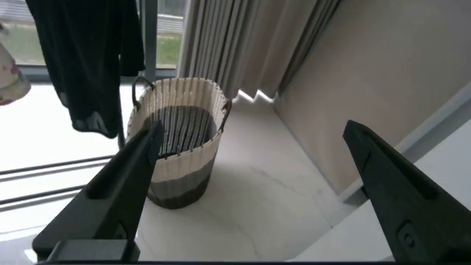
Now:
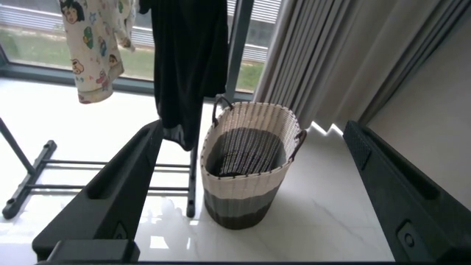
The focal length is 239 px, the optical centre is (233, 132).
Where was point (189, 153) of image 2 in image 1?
[116, 140]
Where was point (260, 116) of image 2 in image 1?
[185, 92]
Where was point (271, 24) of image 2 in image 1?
out of view
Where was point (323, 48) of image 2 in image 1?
[238, 15]
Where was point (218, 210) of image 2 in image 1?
[158, 194]
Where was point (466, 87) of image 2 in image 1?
[359, 44]
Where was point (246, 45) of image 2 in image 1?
[160, 15]
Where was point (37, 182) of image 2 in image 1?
out of view
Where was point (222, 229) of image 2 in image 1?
[166, 211]
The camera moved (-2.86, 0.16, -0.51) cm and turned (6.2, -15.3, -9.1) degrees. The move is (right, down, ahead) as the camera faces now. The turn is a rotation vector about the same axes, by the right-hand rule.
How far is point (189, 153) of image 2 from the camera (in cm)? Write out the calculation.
Match in image 1: (116, 140)
Lens distortion: small
Without the rotation = (116, 140) rotated by (-6.2, 15.3, 9.1) degrees = (185, 152)
Disparity in x = 185 − 189 = -4 px, too small to triangulate
Estimated depth ≈ 139.7 cm
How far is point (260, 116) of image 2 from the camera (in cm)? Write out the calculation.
Match in image 1: (185, 92)
Lens distortion: small
Without the rotation = (185, 92) rotated by (-6.2, 15.3, 9.1) degrees = (254, 117)
Disparity in x = 254 − 260 = -6 px, too small to triangulate
Estimated depth ≈ 114.9 cm
